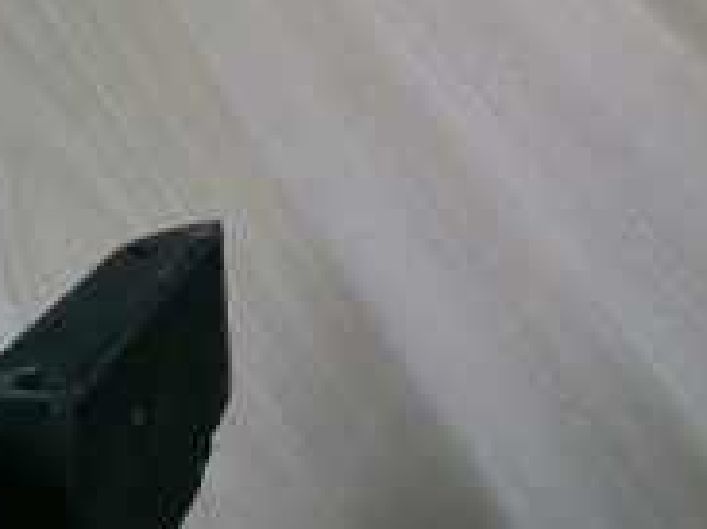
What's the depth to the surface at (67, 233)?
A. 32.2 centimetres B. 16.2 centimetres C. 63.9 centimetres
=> B.
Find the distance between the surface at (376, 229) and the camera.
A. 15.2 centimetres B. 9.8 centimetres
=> A.
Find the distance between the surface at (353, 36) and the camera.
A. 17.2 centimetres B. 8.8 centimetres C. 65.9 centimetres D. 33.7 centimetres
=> A.
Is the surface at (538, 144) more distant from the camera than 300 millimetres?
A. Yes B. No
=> B.
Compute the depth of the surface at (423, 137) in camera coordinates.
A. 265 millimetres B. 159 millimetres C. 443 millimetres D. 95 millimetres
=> B.
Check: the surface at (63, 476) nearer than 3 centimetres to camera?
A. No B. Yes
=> A.
